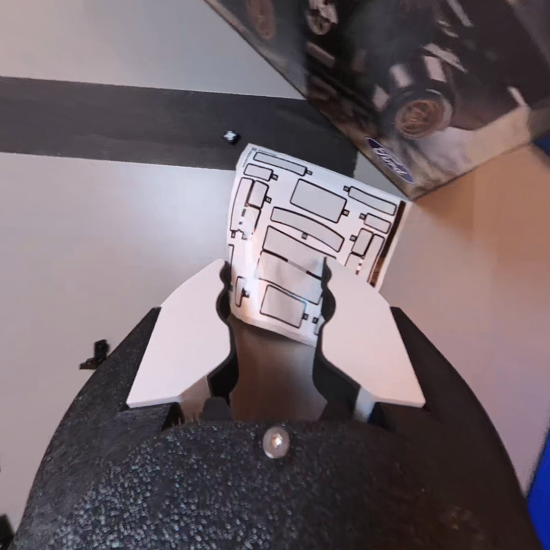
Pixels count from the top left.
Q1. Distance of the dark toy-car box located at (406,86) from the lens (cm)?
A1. 8.5 centimeters

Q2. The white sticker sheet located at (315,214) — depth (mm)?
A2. 138 millimeters

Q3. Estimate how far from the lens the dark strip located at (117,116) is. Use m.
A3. 0.148 meters

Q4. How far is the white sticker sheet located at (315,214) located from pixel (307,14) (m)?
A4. 0.081 meters

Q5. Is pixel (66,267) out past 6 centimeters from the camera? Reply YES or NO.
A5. YES

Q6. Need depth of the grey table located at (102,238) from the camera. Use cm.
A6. 14.7 centimeters

